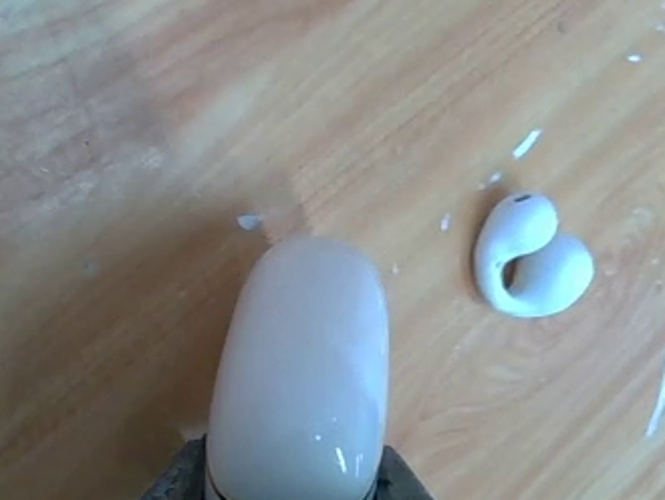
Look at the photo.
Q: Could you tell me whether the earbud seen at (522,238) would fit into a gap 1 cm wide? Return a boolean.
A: False
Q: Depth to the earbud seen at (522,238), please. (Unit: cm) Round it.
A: 18 cm
